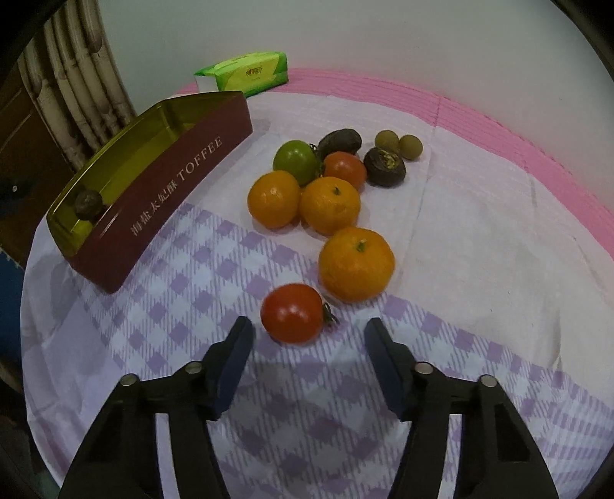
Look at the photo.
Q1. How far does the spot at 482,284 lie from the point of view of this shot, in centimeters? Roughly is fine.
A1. ~13 cm

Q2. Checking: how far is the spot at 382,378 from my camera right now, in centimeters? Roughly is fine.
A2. ~9 cm

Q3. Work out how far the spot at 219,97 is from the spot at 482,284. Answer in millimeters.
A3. ~322 mm

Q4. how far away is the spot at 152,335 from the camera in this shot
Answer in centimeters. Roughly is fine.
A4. ~13 cm

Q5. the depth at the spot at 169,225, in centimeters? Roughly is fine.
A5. ~18 cm

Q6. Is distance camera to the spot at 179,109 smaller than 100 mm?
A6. nope

